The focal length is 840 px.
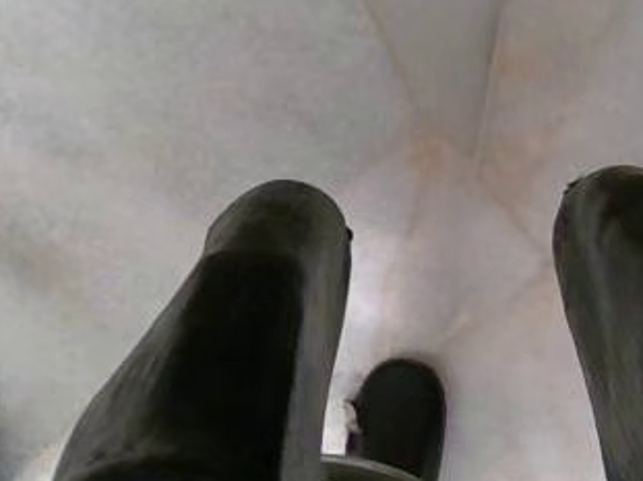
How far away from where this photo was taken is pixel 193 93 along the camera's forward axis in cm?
66.1

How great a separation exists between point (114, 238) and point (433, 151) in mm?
257

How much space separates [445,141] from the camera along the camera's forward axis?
25.09 inches

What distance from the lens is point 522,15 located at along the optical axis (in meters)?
0.63

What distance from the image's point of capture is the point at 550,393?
24.39 inches

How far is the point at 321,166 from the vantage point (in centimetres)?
64.7

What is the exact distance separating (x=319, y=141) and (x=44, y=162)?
0.707ft

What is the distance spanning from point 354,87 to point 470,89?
9.0 centimetres

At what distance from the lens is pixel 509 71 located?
0.63 m

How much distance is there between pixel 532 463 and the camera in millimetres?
619

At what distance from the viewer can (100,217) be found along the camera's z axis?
66.6 cm

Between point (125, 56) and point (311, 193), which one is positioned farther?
point (125, 56)

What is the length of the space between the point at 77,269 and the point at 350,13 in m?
0.29

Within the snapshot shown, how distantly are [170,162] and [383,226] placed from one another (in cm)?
17.3

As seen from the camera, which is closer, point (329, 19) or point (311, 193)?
point (311, 193)

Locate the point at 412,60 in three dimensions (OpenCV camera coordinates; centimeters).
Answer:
(7.0, -13.9, 64.2)

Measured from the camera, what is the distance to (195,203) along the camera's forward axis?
2.161 ft

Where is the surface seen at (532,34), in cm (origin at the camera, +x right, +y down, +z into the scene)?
(16.3, -16.1, 63.2)

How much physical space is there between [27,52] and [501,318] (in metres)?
0.42

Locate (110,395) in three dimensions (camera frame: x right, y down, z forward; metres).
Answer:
(-0.020, 0.014, 0.078)
